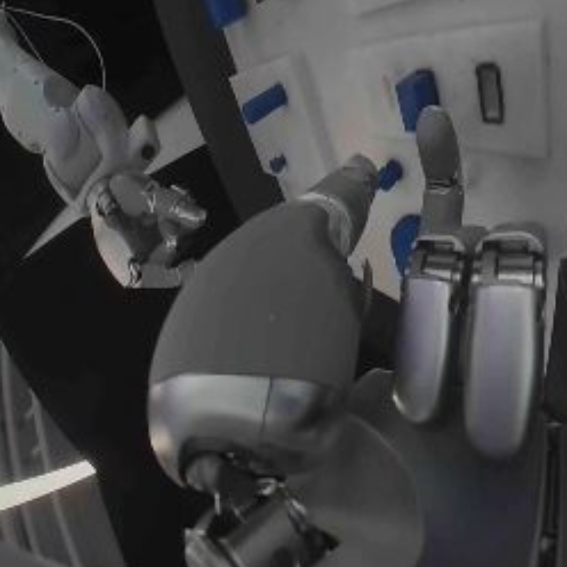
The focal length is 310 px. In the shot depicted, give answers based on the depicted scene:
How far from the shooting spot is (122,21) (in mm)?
1251

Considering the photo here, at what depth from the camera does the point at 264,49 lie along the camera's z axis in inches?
10.19

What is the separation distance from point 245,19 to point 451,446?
1.033ft

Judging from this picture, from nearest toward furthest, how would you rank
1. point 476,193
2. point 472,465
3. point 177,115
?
1. point 472,465
2. point 476,193
3. point 177,115

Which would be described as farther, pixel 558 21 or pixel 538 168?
pixel 538 168

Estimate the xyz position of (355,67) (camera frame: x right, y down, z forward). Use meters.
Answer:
(0.039, -0.104, 0.164)

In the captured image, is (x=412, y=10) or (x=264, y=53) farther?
(x=264, y=53)

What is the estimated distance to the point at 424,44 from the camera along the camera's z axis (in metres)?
0.116

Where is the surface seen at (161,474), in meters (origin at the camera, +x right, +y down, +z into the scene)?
(-0.521, 0.621, 1.212)

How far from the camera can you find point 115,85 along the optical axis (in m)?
1.344

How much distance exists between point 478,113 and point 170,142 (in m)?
1.655

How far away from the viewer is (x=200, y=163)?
1.525 m

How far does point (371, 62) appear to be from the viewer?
0.151m

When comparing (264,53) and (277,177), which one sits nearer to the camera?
(264,53)

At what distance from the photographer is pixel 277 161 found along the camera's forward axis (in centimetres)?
31.1

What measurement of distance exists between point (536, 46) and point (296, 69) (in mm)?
179

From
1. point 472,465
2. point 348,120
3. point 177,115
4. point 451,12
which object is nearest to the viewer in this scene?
point 472,465

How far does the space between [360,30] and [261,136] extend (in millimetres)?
191

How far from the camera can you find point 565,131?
0.278 ft

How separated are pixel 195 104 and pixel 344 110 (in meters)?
0.476

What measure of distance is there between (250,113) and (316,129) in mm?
55

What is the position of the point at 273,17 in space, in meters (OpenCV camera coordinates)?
(-0.019, -0.172, 0.221)

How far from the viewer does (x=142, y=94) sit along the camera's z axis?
1.420 meters
